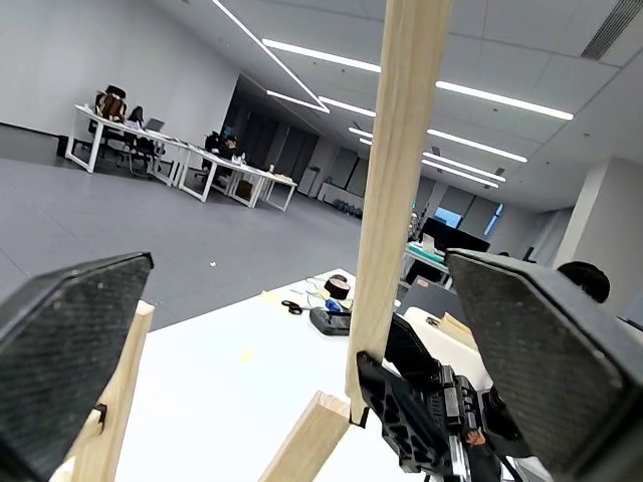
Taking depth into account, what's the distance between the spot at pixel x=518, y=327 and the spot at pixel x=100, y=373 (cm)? I get 9.6 centimetres.
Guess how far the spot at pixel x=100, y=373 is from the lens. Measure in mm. Looks like 73 millimetres.
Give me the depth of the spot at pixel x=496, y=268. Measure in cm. The camera is 7.1 centimetres from the spot at pixel x=496, y=268.
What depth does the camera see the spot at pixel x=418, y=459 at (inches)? Around 7.2 inches.
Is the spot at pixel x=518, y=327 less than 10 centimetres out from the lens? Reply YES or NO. YES
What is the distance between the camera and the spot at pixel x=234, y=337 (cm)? I'd say 69.1 centimetres.
